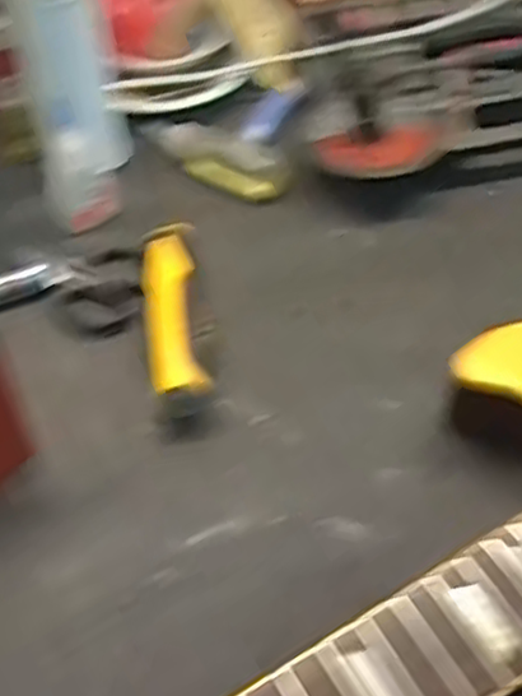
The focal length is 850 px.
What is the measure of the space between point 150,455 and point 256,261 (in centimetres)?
15.2

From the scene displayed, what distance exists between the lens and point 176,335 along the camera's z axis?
45.5 cm

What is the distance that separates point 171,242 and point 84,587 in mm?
206

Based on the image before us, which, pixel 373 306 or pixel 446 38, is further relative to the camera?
pixel 446 38

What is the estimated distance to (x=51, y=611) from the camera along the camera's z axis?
15.78 inches

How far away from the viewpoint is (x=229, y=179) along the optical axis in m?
0.582

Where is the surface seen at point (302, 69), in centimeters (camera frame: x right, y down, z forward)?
(3.0, -20.2, 63.9)

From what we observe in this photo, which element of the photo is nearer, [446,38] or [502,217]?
[502,217]

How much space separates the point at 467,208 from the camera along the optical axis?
21.56 inches

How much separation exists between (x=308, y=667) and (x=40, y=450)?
19.5cm

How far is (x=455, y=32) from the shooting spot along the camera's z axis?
63.7 cm

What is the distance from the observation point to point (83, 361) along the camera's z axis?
476mm

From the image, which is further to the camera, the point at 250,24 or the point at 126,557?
the point at 250,24

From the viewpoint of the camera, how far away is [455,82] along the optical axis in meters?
0.625

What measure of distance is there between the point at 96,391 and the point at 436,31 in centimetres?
38.4

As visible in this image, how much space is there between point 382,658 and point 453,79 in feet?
1.456

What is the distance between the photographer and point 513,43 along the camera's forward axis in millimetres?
616

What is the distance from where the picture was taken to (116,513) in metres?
0.431

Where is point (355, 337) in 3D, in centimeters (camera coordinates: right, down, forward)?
(5.4, -0.6, 49.4)

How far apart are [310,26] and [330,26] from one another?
1.6cm

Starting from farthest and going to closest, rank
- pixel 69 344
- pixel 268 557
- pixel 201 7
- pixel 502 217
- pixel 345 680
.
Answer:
1. pixel 201 7
2. pixel 502 217
3. pixel 69 344
4. pixel 268 557
5. pixel 345 680

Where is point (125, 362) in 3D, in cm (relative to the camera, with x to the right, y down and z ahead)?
(-7.6, 0.8, 47.5)

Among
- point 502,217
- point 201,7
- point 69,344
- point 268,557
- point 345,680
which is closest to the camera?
point 345,680
